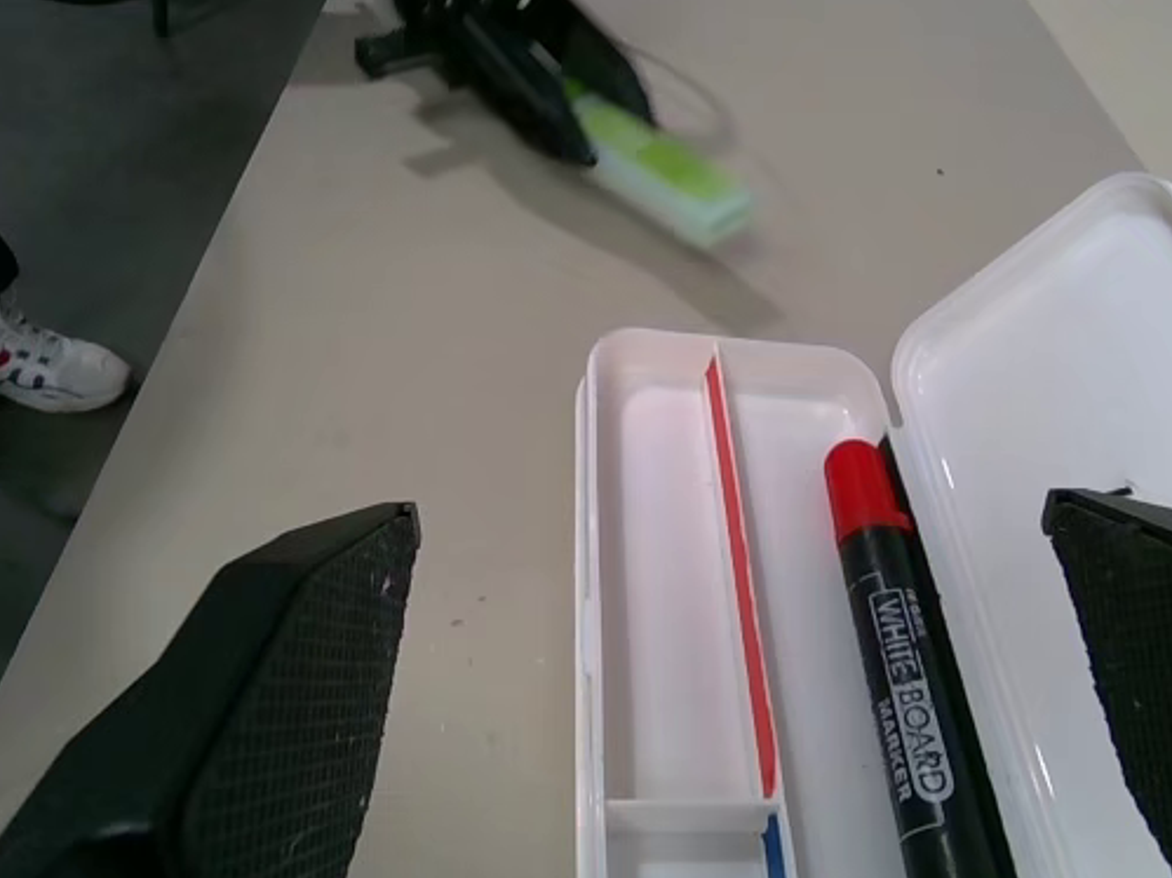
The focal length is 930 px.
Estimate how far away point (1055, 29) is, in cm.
48.2
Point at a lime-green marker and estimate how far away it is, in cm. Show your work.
Position in the image: (686, 193)
Edge pixels: (626, 201), (668, 135)
Span in pixels = sqrt((668 - 626)^2 + (201 - 135)^2) = 78 px
Actual span ≈ 2.7 cm
Distance = focal length * actual span / span in pixels = 930 * 2.7 / 78 = 32.2 cm
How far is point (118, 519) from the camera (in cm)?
22.7
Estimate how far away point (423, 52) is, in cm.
32.4
